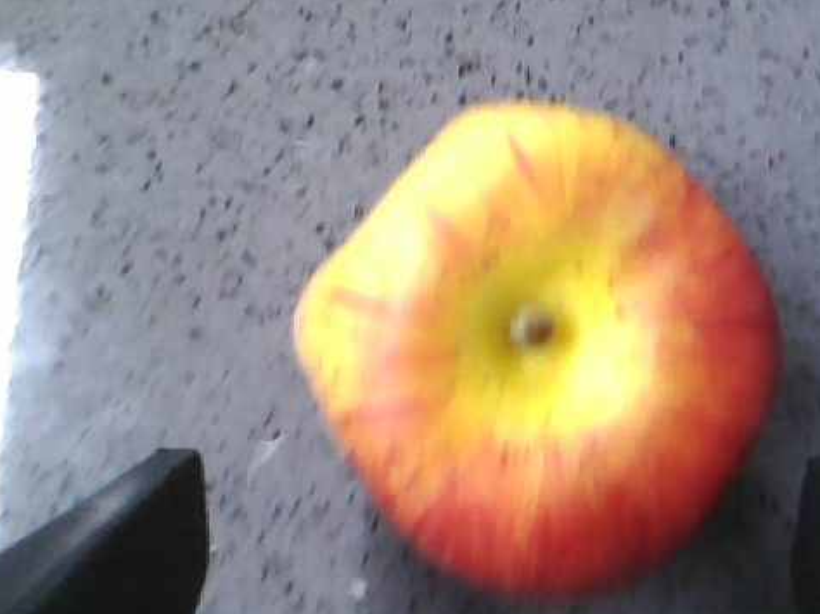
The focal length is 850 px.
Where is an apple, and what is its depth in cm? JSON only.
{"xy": [538, 338], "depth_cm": 12.4}
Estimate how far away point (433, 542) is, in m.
0.122
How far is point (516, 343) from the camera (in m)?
0.124
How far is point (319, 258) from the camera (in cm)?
17.9
